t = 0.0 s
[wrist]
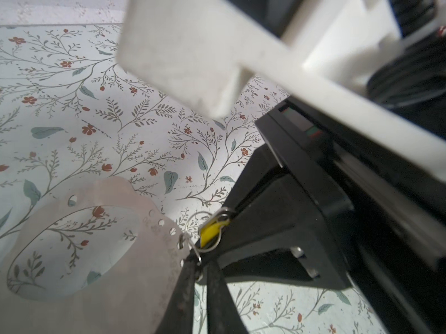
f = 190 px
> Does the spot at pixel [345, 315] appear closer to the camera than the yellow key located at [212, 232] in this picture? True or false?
False.
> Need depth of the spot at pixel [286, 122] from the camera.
Approximately 102 mm.
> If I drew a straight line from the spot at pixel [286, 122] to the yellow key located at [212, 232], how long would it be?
Approximately 66 mm.
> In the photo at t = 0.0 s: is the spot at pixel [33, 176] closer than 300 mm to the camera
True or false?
True.
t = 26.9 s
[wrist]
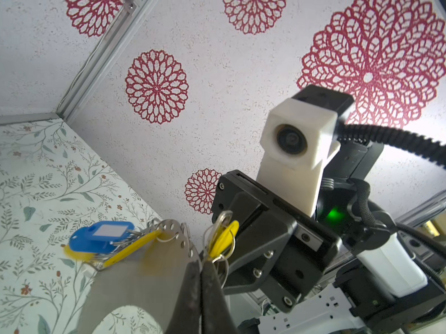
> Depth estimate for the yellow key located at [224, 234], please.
Approximately 108 mm.
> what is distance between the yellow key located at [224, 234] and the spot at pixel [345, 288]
Approximately 421 mm.
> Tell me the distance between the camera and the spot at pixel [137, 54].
Approximately 551 mm.
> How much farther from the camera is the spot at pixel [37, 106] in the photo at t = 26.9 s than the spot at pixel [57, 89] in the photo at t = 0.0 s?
244 mm.
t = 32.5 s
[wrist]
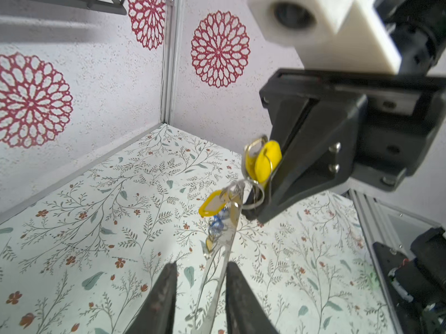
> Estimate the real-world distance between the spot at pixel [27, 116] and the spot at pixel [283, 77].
Approximately 469 mm.
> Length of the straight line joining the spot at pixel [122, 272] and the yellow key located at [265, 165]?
Approximately 322 mm.
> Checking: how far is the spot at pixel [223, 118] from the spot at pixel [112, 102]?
Approximately 391 mm.
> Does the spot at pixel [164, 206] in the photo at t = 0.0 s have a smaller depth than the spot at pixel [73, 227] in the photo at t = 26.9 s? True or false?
True.
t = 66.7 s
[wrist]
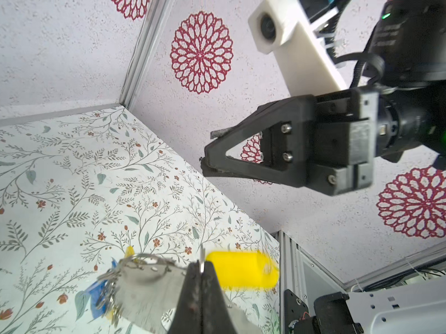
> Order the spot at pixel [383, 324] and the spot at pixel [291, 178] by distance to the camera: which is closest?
The spot at pixel [291, 178].
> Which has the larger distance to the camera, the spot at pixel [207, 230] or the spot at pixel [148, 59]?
The spot at pixel [148, 59].
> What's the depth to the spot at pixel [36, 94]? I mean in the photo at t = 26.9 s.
Approximately 454 mm.
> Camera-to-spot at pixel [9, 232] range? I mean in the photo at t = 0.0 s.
Approximately 146 mm.
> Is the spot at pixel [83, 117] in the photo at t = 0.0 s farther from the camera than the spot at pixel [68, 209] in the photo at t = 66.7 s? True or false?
False.
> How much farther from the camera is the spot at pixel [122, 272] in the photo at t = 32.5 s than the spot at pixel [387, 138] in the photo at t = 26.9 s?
187 mm.
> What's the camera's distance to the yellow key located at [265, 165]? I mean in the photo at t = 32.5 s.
Approximately 114 mm.
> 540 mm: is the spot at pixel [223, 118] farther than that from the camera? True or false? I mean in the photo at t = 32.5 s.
True.
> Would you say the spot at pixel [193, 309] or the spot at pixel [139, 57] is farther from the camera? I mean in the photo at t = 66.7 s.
The spot at pixel [139, 57].
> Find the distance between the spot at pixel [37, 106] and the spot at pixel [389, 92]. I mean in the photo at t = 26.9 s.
Approximately 1026 mm.
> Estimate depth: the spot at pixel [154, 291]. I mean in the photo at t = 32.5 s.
Approximately 70 mm.
